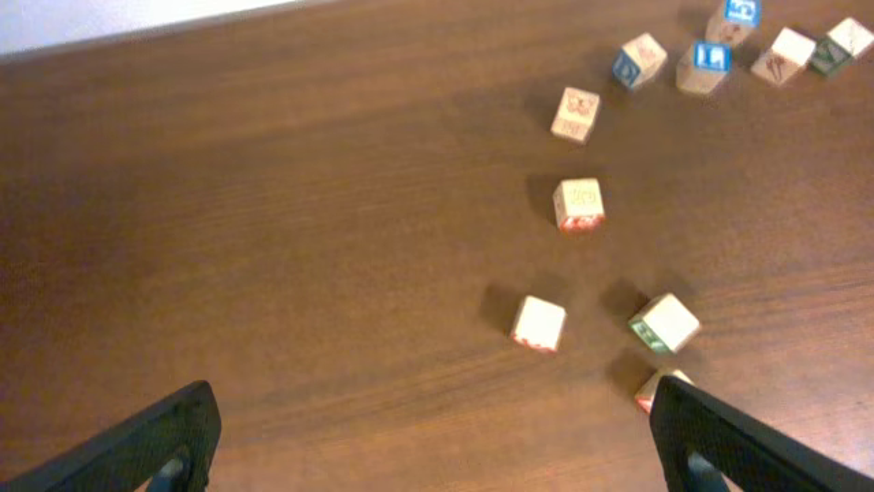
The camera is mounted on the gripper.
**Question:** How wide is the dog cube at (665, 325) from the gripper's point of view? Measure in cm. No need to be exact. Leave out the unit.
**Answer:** 4

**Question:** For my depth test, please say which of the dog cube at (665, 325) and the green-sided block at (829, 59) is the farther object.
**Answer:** green-sided block

